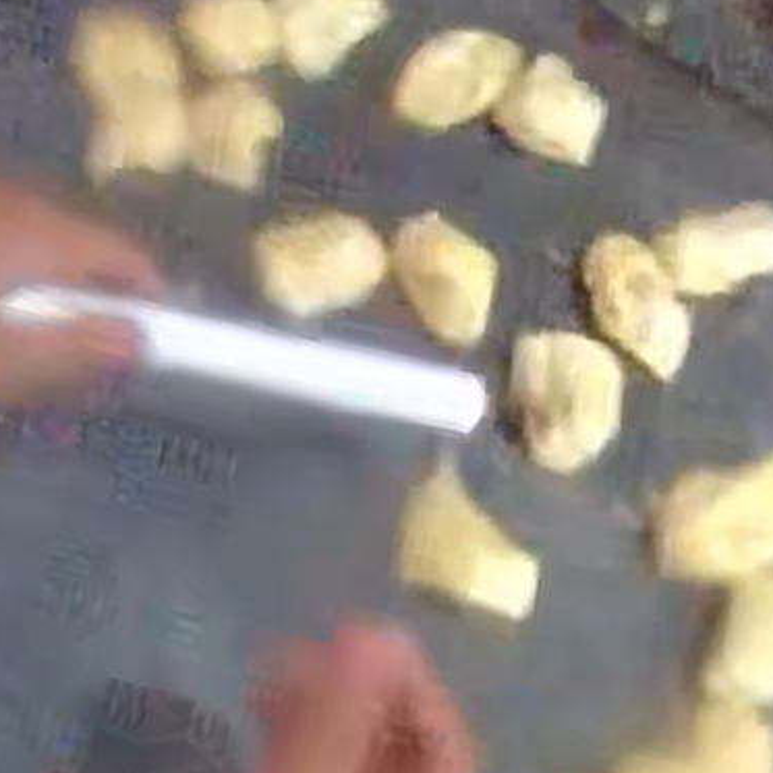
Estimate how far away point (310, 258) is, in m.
0.667
